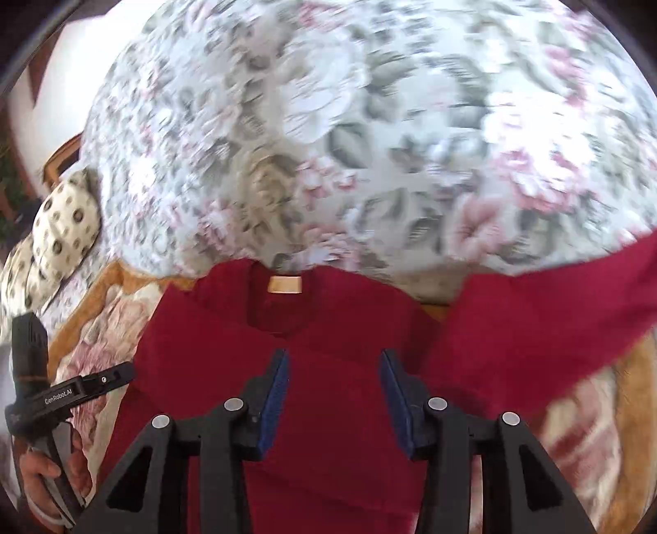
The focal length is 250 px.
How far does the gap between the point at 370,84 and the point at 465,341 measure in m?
0.238

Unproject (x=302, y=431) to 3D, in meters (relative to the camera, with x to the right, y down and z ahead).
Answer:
(-0.023, 0.110, 0.177)

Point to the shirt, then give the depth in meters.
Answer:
[328, 410], 0.184 meters

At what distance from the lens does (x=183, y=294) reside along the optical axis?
31.0 cm

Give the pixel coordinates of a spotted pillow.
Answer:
[61, 229]

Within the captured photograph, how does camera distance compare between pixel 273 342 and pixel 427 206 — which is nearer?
pixel 427 206

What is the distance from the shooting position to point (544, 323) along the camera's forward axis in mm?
167

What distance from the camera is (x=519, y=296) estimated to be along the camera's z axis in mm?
179

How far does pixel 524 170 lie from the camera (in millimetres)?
153

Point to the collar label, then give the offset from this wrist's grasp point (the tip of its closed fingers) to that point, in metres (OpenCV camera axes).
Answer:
[285, 284], offset (-0.054, -0.045, 0.160)

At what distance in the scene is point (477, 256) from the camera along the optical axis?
0.669ft

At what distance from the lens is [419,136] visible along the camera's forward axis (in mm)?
183

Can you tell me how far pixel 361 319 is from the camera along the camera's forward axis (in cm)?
23.4

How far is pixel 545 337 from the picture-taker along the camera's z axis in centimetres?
16.3

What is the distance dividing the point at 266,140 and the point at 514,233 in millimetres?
266

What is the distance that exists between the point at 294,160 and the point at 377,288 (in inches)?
6.18

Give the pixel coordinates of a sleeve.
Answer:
(554, 311)

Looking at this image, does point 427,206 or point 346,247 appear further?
point 346,247

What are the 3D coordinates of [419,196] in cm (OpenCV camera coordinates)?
(7.9, -8.4, 20.3)

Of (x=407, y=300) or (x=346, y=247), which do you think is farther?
(x=346, y=247)

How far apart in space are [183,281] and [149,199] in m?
0.171
